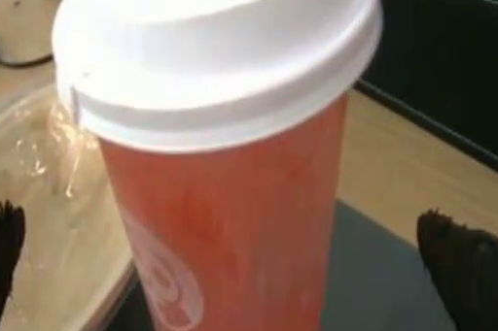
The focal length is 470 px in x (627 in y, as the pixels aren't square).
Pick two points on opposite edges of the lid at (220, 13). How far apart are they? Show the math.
Actual size ~ 8.1 cm
Opposite edges: (58, 13), (379, 13)
Size in pixels = 379 - 58 = 321 px
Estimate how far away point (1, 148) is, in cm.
32.7
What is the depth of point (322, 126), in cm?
11.3
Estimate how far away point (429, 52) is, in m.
0.348
